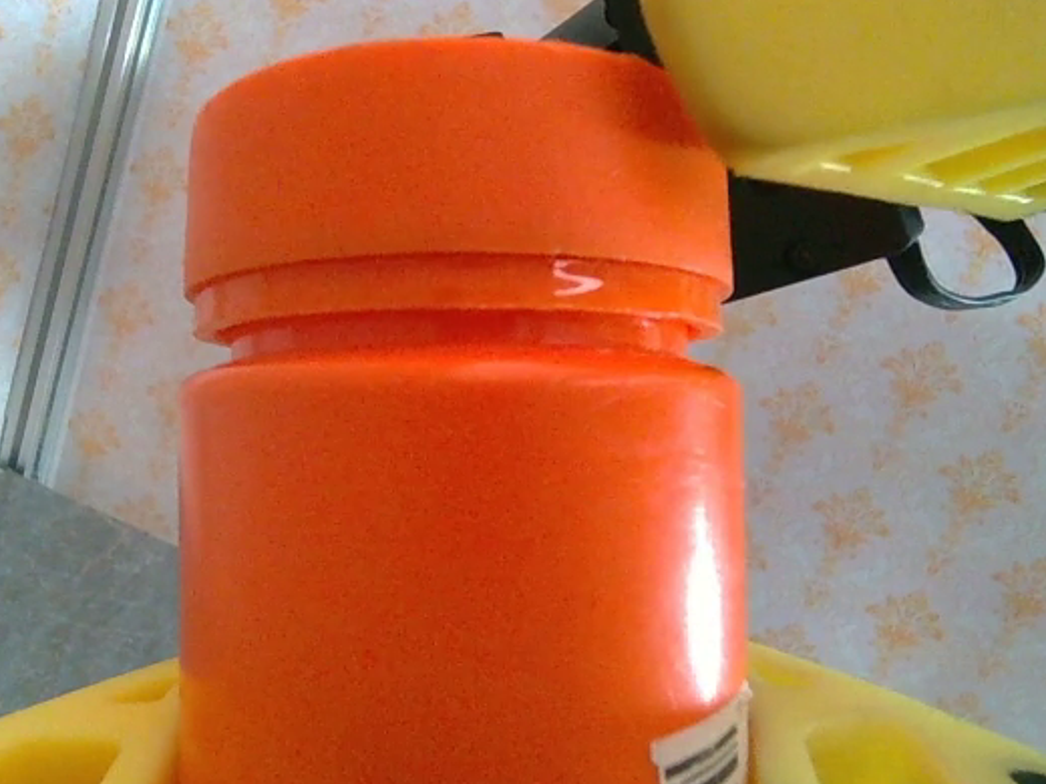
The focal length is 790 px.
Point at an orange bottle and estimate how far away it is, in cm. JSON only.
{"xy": [463, 473], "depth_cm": 5.1}
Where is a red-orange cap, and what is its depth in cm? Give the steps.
Position in the image: (467, 145)
Edge pixels: (457, 39), (458, 252)
Apparent size = sqrt((458 - 457)**2 + (252 - 39)**2) = 213 px
True size ~ 1.5 cm
Depth = focal length * true size / apparent size = 790 * 1.5 / 213 = 5.6 cm
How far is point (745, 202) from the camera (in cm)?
13.6
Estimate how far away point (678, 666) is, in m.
0.055
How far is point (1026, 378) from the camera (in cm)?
58.1
